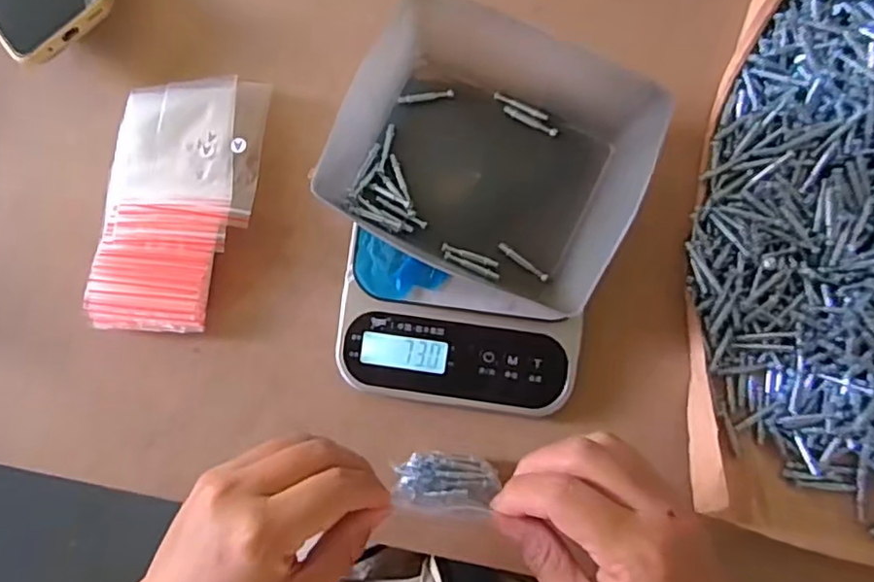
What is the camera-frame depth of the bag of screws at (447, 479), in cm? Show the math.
Opposite edges: (394, 479), (501, 488)
True span parallel to the image plane ≈ 6.3 cm
Span in the image = √((501 − 394)² + (488 − 479)²) = 107 px
Focal length ≈ 620 px
Distance = focal length × true span ÷ span in the image = 620 × 6.3 ÷ 107 = 36.5 cm
